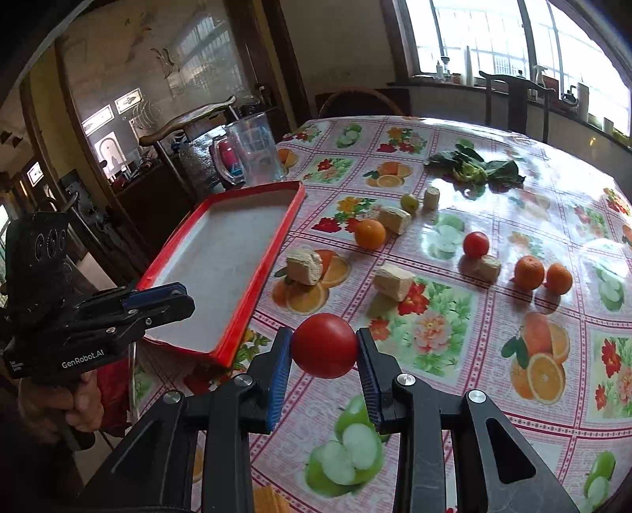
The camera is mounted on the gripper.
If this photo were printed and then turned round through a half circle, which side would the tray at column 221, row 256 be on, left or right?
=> right
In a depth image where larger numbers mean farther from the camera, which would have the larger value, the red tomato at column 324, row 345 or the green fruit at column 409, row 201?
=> the green fruit
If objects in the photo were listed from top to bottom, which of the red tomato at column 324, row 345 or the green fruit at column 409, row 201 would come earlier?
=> the green fruit
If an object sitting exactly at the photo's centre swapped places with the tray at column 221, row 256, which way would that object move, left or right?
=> left
